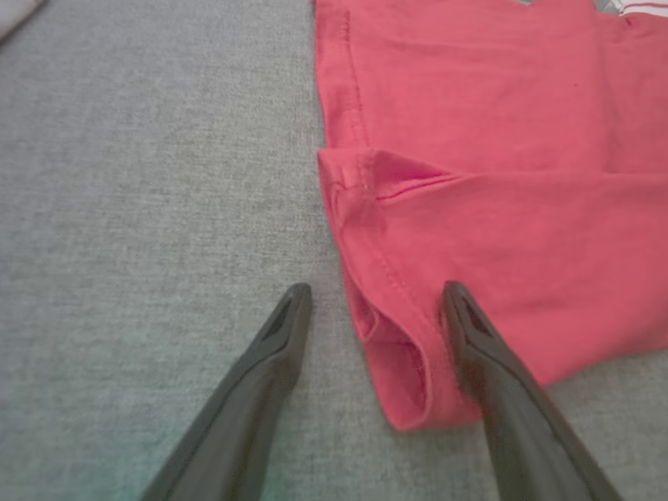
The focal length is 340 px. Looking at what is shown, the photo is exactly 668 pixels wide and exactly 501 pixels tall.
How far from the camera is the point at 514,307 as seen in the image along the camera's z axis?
104 millimetres

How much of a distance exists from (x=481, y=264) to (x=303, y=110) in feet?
0.30

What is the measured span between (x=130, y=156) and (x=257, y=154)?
40 mm

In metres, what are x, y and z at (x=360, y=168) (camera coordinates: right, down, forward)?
(0.009, -0.027, 0.115)

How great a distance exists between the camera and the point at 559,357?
9.5 cm

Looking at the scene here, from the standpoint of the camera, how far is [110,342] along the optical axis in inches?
3.56

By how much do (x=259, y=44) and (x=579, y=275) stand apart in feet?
0.54

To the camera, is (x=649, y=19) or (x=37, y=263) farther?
(x=649, y=19)

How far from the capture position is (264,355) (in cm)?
7.8

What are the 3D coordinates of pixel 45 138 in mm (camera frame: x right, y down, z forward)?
(-94, -37, 121)

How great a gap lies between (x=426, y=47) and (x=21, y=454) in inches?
8.29

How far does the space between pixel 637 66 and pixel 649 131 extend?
0.250 feet

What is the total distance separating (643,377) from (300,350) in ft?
0.37

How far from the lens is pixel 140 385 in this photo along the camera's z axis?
3.39 inches

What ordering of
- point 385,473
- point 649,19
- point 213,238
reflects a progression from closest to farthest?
point 385,473 < point 213,238 < point 649,19

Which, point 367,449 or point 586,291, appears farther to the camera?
point 586,291

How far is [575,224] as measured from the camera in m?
0.12

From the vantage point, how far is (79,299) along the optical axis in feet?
0.31

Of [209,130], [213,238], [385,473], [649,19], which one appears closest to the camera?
[385,473]

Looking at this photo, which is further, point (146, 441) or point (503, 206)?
point (503, 206)

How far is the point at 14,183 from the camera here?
11.1 cm

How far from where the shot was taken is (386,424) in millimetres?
86

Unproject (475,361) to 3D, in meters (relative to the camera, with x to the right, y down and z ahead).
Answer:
(0.034, 0.027, 0.077)
